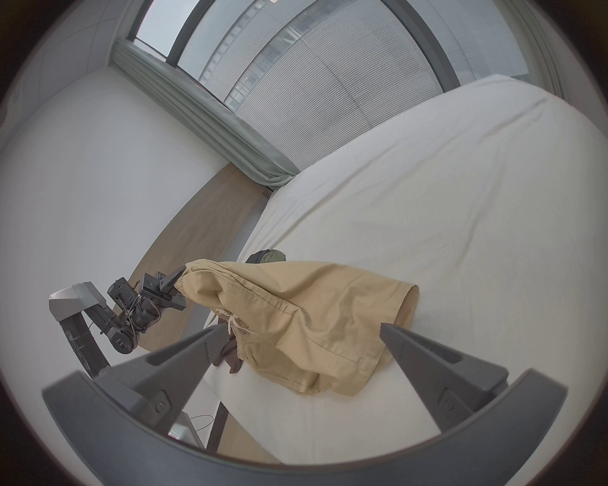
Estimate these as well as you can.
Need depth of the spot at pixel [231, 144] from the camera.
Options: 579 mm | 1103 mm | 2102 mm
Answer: 1103 mm
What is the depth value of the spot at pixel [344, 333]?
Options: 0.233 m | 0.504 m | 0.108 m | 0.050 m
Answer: 0.233 m
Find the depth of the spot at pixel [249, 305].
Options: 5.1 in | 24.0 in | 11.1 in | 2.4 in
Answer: 11.1 in
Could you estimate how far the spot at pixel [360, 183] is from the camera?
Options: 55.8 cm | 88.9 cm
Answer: 55.8 cm
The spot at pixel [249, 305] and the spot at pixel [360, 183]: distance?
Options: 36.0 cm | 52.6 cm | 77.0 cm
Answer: 52.6 cm
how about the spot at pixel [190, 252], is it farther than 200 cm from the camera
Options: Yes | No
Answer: No
